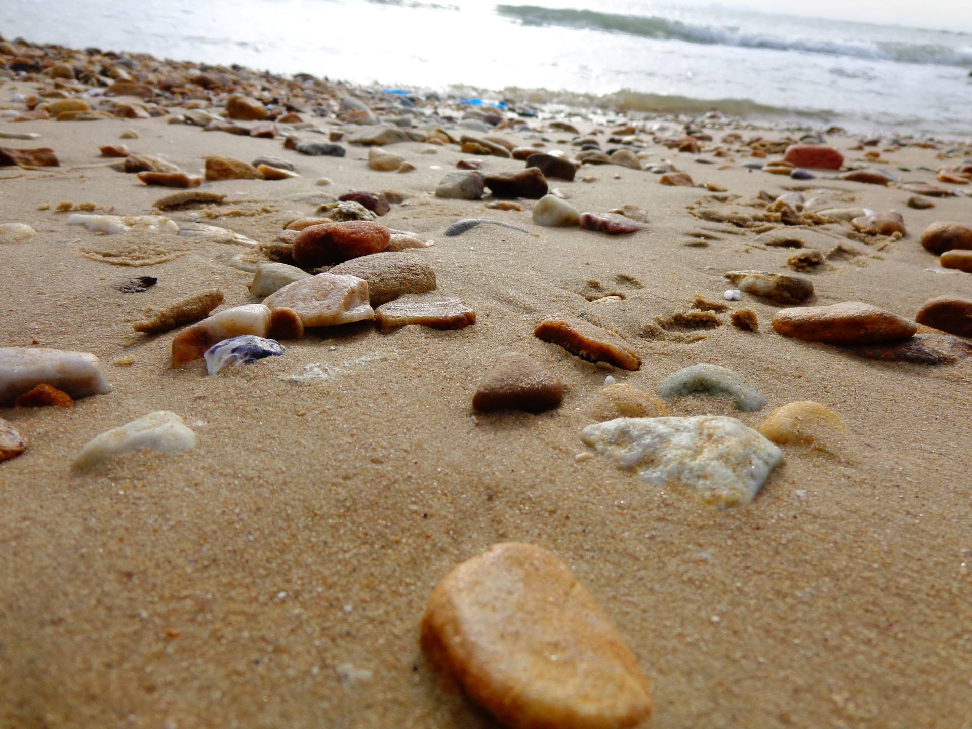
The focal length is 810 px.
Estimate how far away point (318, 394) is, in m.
0.285
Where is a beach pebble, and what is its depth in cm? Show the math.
Position in the image: (690, 454)
Edge pixels: (581, 435), (772, 470)
Apparent span = sqrt((772 - 581)^2 + (470 - 435)^2) = 194 px
Real span: about 6.0 cm
Distance from the camera = focal length * real span / apparent span = 810 * 6.0 / 194 = 25.1 cm
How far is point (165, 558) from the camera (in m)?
0.209
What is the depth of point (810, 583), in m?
0.214
